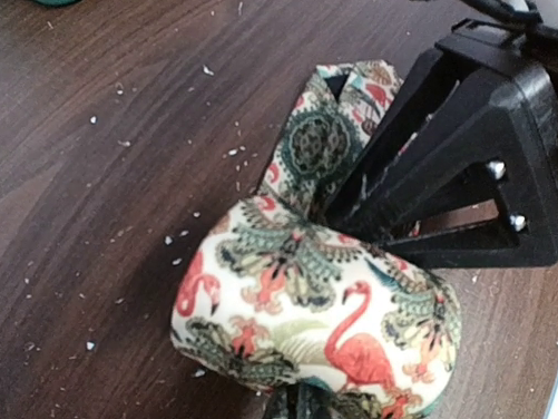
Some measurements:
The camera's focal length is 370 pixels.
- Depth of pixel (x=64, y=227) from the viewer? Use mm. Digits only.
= 147
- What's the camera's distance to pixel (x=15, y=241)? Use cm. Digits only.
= 14.1
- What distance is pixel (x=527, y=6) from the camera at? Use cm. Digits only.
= 8.6
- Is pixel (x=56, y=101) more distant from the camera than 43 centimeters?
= no
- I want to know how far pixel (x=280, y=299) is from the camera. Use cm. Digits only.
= 8.2
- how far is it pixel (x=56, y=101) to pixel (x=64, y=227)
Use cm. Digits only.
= 7.6
